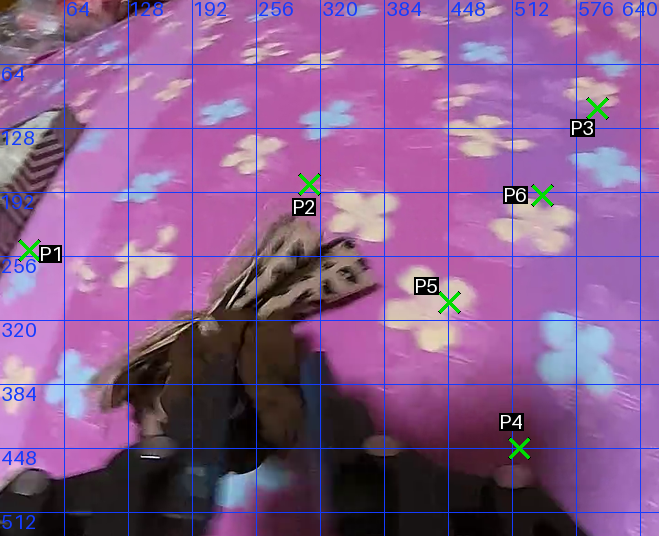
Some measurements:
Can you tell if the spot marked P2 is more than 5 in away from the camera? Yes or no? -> yes
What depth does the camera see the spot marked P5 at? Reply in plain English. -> Looking through the camera, the spot marked P5 is about 7.4 in away.
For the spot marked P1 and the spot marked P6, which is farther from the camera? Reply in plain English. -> Between the spot marked P6 and the spot marked P1, the one that lies farther from the camera is the spot marked P1.
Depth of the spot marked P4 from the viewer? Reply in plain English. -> The spot marked P4 sits 5.6 in from the camera.
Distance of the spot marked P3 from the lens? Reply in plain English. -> From the look of it, the spot marked P3 is 9.4 in from the camera.
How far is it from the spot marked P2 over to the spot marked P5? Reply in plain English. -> The distance separating the spot marked P2 and the spot marked P5 is roughly 4.4 in.
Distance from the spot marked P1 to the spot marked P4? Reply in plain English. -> A string stretched from the spot marked P4 to the spot marked P1 would measure 13.9 in.
